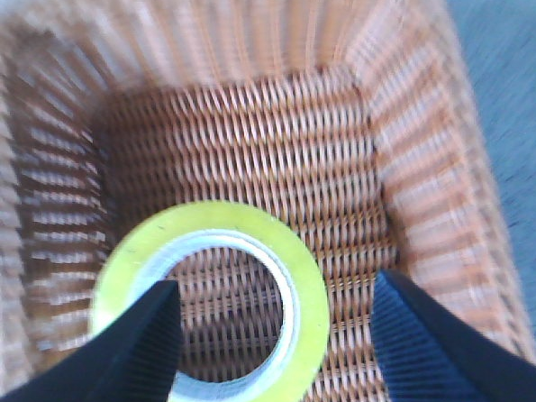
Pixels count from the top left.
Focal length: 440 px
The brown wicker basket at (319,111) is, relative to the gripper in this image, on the right.
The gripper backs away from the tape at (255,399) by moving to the right.
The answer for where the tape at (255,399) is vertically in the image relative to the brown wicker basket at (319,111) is down.
